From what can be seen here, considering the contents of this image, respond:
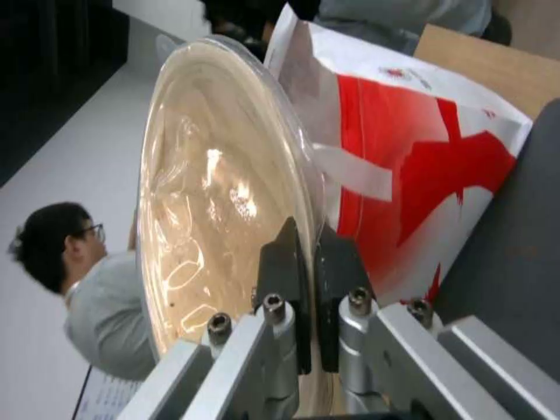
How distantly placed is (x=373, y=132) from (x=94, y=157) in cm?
382.8

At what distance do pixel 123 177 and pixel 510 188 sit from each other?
3626 millimetres

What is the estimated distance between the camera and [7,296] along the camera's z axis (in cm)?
226.2

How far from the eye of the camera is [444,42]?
0.545 metres

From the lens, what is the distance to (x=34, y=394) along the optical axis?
6.764 ft

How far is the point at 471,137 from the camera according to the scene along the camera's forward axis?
32.6cm

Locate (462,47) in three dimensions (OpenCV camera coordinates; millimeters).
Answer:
(326, -221, 500)

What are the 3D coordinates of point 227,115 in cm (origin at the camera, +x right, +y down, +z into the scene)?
(-3.2, -4.4, 17.3)

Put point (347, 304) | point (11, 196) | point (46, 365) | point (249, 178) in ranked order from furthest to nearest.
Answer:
1. point (11, 196)
2. point (46, 365)
3. point (249, 178)
4. point (347, 304)

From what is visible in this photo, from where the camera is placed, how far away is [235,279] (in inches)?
7.46

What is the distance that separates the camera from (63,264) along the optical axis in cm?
90.3

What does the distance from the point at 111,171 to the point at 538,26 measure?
3.710 metres

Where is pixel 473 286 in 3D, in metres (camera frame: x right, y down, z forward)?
(0.277, 0.080, 0.402)

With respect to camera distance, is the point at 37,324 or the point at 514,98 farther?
the point at 37,324

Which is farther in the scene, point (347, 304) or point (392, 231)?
point (392, 231)

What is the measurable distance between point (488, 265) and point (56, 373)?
282.6 centimetres

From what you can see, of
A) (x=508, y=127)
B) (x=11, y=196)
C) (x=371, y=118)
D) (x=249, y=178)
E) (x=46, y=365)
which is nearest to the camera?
(x=249, y=178)

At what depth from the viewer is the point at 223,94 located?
0.167 metres

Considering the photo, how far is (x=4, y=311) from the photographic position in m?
2.237

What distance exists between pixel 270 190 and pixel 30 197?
364.3 centimetres

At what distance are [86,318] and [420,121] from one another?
3.078 feet

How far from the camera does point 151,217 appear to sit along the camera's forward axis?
0.211 m

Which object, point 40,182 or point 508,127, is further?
point 40,182
